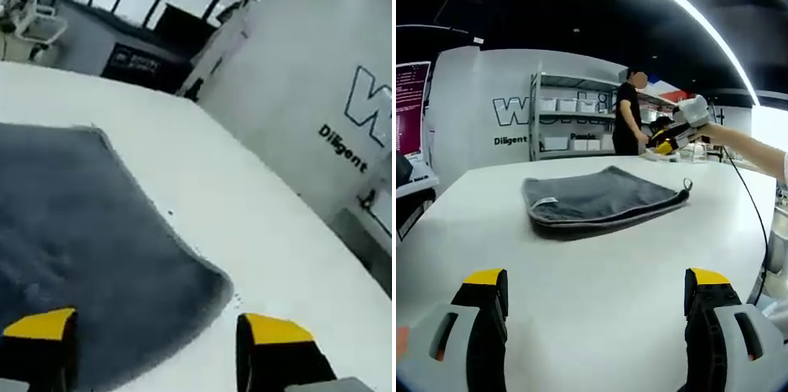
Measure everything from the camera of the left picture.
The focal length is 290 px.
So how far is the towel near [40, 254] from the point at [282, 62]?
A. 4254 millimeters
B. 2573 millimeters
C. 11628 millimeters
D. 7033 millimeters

B

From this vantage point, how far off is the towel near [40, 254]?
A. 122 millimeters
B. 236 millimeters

B

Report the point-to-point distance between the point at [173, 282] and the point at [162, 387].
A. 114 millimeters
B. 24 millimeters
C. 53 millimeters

A

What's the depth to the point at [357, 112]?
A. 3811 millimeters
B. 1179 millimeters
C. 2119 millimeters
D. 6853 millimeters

C

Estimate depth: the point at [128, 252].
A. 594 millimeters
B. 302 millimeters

B

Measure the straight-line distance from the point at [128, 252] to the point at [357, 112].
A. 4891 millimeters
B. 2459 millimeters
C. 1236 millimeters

B

